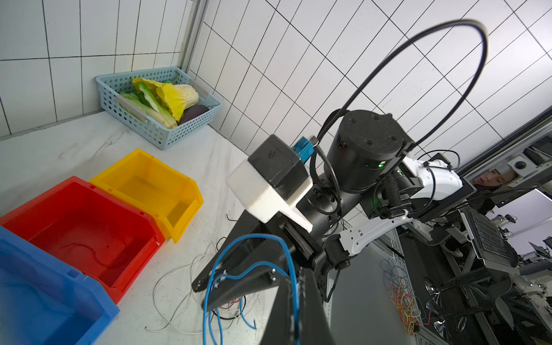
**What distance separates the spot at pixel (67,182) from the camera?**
32.5 cm

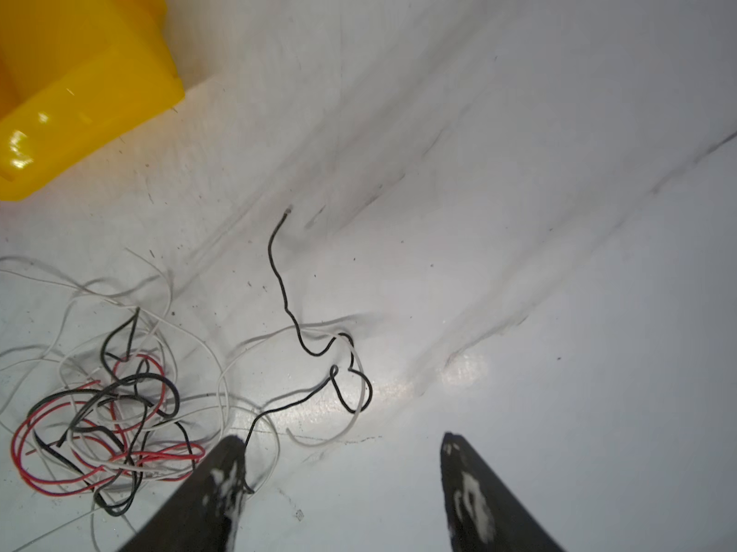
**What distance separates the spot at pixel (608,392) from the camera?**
17.9 cm

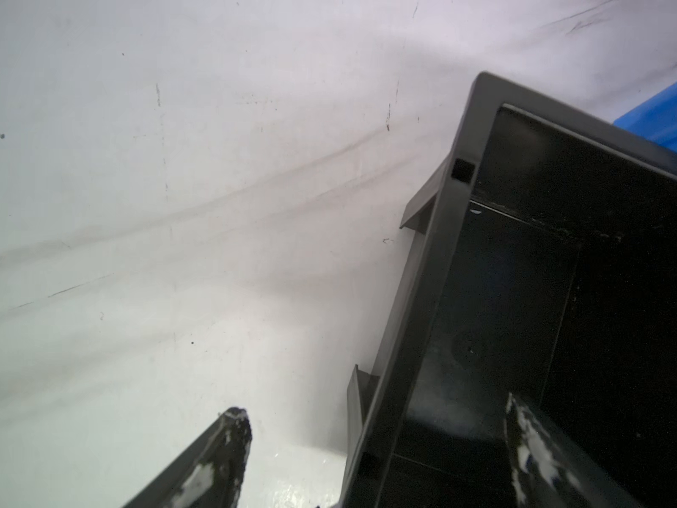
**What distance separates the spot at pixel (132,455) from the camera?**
15.7 cm

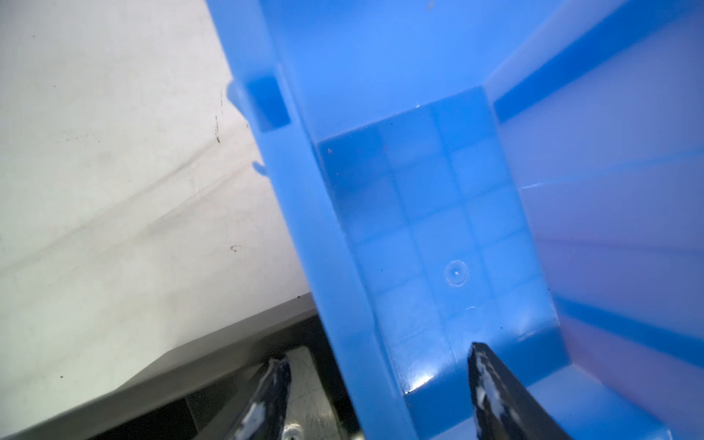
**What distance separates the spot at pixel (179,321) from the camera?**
15.1 cm

